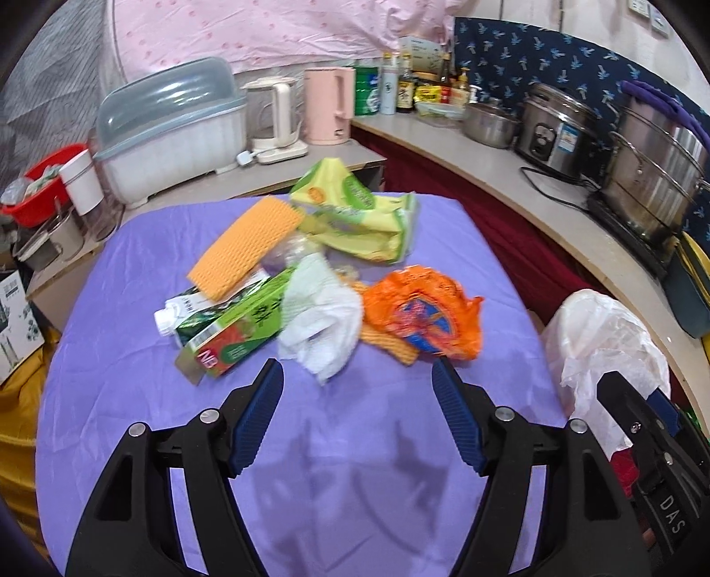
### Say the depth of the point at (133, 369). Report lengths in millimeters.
219 mm.

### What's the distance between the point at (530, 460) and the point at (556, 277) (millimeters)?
549 mm.

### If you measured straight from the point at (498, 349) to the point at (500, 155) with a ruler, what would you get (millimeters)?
632 mm.

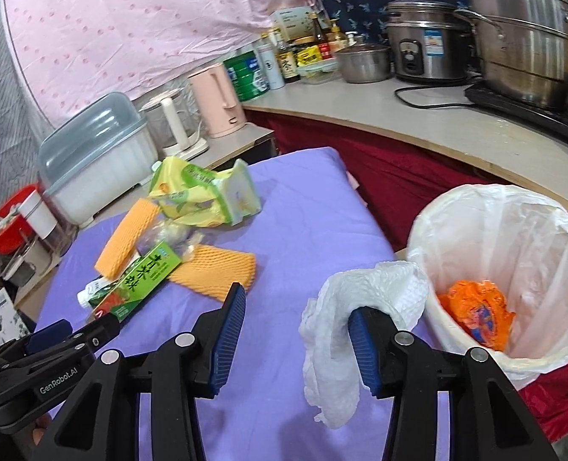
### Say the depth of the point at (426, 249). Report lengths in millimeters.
256 mm.

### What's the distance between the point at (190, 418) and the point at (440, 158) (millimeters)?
477 mm.

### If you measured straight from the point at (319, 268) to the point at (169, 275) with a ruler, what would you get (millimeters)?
202 mm.

